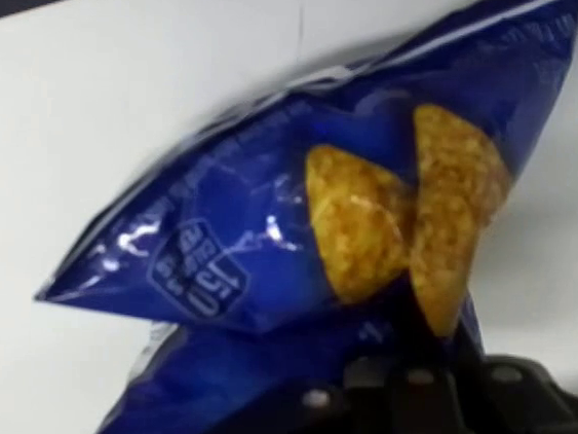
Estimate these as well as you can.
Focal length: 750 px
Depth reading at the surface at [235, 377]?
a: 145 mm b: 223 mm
a
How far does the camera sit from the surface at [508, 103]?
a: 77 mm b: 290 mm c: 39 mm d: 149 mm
d
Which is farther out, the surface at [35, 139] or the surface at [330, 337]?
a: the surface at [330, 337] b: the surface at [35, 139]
b
